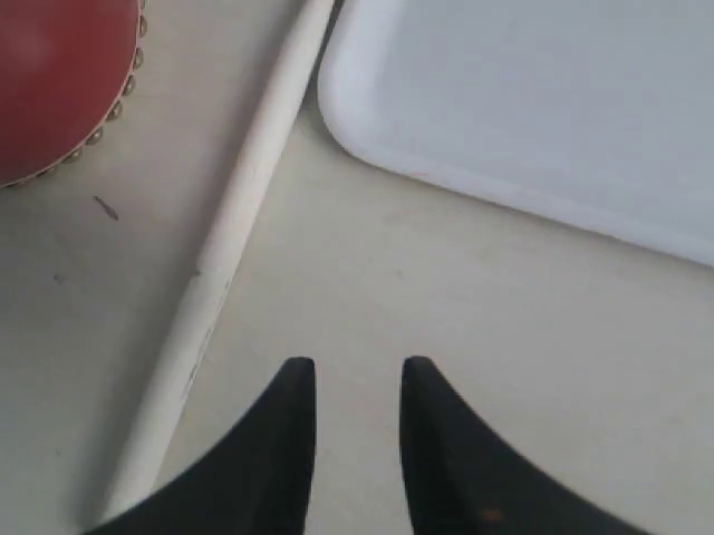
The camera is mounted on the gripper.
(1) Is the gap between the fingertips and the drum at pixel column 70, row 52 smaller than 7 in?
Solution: Yes.
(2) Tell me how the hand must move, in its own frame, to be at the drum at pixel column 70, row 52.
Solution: Left 3.5 in / up 2.7 in / forward 3.4 in.
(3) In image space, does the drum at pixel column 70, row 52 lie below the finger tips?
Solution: No.
